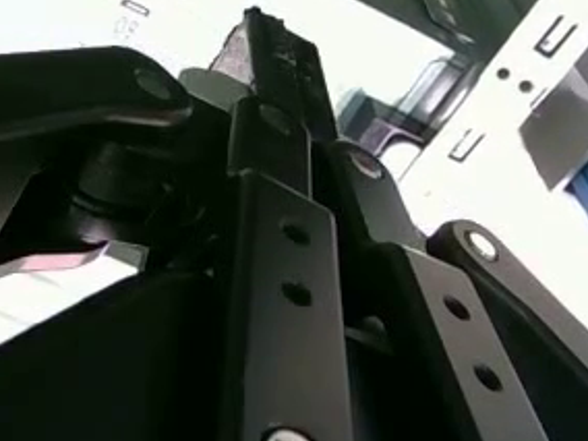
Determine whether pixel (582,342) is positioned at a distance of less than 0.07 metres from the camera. no
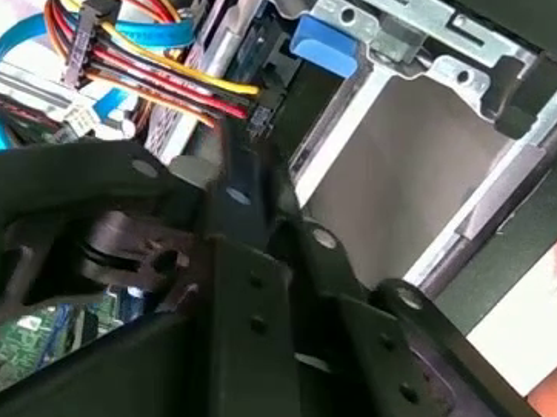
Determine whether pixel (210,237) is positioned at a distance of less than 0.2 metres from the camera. yes
